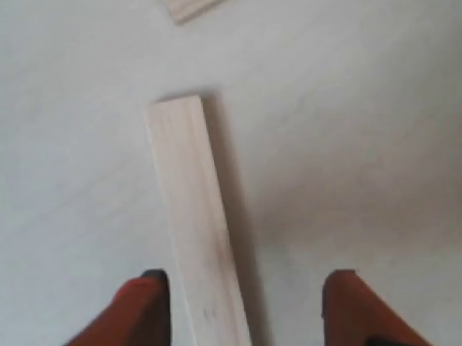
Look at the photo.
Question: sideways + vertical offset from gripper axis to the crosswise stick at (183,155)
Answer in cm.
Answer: left 2.1 centimetres and up 2.3 centimetres

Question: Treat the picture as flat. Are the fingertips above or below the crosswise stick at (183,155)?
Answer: below

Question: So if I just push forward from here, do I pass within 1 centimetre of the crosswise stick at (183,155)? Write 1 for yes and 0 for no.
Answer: 0

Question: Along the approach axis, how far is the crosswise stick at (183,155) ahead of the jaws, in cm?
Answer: 4.4 centimetres

